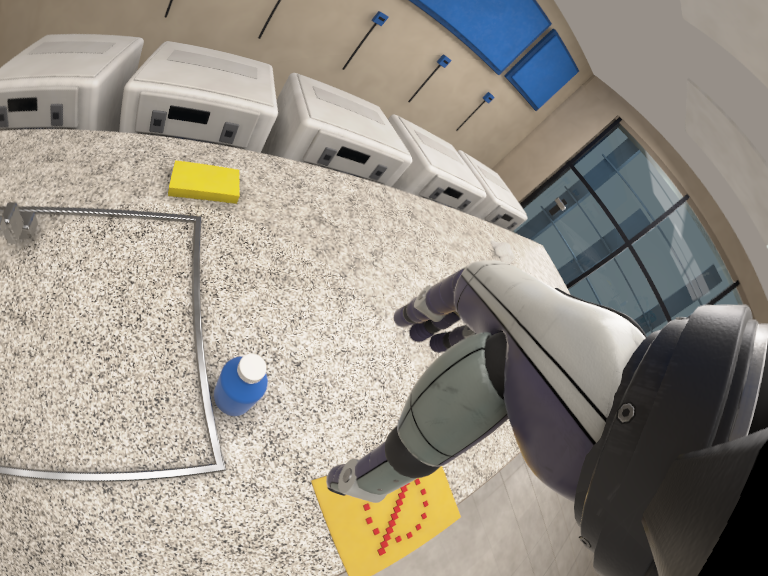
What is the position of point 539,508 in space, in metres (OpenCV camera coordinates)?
(1.493, 2.117, 2.047)

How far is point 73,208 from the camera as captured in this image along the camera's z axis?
447 mm

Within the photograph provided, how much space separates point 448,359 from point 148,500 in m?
0.62

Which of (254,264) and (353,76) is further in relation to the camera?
(353,76)

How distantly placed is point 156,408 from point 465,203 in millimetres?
2220

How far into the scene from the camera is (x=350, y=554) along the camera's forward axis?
1.532 ft

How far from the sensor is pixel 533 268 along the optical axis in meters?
2.15

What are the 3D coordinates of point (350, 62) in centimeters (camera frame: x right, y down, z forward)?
(-32.0, -215.3, 228.0)

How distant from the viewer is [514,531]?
1.76m

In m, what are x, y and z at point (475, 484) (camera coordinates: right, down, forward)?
(0.285, 0.612, 0.762)

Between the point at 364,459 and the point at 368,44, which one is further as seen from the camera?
the point at 368,44

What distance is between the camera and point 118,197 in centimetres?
56.2

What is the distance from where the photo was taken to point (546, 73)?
105.36 inches

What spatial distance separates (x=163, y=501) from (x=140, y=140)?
1.03 meters

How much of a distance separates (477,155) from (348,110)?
307.6 centimetres

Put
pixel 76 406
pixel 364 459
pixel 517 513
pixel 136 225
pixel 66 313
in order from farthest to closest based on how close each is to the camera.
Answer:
1. pixel 517 513
2. pixel 136 225
3. pixel 66 313
4. pixel 76 406
5. pixel 364 459

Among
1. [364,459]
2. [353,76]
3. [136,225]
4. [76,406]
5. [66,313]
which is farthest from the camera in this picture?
[353,76]

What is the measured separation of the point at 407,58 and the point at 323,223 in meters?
2.55

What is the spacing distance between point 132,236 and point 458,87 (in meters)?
3.50

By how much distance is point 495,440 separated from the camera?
0.92m

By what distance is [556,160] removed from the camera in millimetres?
3508

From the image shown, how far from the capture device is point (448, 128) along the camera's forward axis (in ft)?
11.16

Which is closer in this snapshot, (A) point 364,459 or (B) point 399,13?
(A) point 364,459
